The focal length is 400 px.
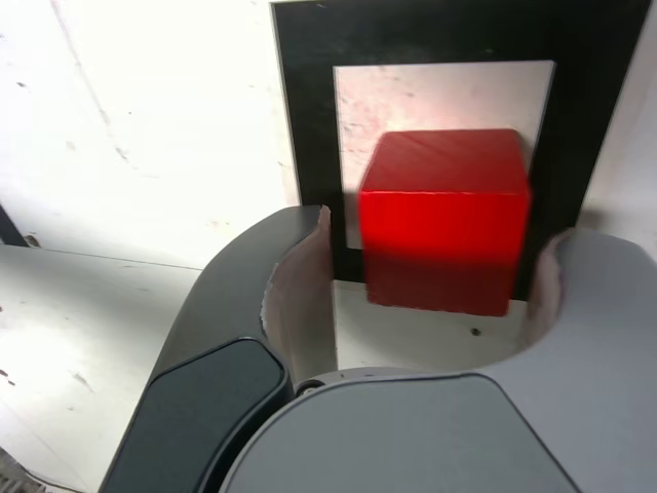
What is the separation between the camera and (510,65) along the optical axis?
11.0 centimetres

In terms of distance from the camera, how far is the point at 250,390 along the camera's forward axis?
6.5cm

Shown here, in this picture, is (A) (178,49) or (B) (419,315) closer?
(A) (178,49)

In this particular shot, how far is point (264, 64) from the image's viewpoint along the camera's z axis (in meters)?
0.128

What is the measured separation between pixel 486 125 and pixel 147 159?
0.130 m

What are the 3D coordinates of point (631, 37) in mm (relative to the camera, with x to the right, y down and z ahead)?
(77, -52, 99)

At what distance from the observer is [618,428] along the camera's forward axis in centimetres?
5.2

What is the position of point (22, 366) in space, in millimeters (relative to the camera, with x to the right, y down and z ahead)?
(-258, 101, 338)

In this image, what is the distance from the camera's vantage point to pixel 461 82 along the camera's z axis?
0.380 ft

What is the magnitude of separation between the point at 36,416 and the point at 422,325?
1.431 feet

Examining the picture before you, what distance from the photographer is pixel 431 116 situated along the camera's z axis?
0.407 ft

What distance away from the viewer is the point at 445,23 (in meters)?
0.108

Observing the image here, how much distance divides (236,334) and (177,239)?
0.127 m

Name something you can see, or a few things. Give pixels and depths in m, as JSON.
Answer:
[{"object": "red cube", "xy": [441, 240], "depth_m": 0.104}]

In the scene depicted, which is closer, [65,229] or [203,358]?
[203,358]

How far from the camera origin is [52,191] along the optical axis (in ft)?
0.634

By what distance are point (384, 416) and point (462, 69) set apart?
0.099 meters

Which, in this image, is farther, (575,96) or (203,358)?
(575,96)
